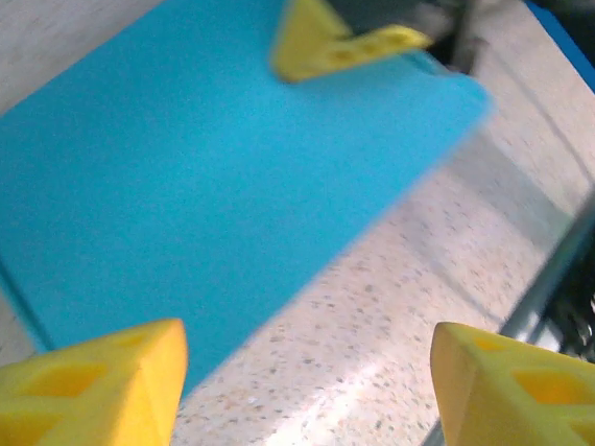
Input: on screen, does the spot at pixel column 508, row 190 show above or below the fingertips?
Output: Above
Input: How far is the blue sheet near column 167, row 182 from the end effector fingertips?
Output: Approximately 10.5 centimetres
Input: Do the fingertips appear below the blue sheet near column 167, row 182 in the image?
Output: Yes
